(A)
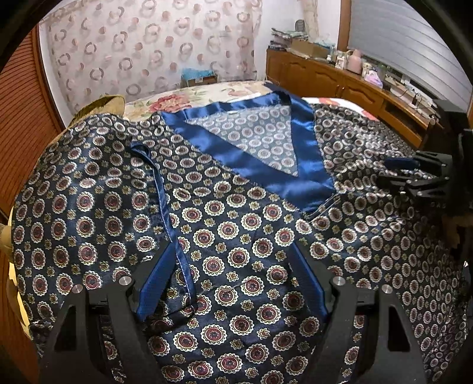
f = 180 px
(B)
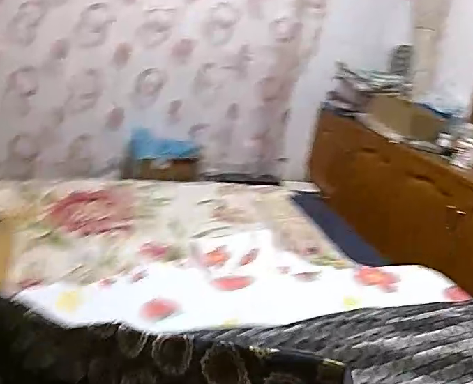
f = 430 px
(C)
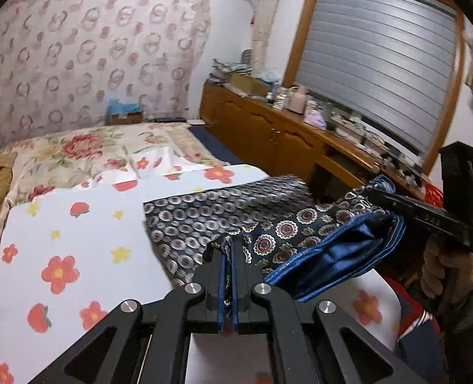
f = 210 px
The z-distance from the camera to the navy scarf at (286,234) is 6.0 in.
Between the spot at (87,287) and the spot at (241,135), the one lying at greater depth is the spot at (241,135).
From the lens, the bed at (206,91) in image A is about 43.5 in away.
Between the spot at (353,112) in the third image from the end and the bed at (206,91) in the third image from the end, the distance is 42.4 in.
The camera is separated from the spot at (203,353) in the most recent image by 6.2 in.
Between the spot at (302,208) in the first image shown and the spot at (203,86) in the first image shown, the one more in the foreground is the spot at (302,208) in the first image shown.
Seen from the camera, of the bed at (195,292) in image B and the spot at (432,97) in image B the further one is the spot at (432,97) in image B.
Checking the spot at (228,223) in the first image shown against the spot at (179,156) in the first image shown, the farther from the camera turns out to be the spot at (179,156) in the first image shown.
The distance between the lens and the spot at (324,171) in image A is 7.4 in.
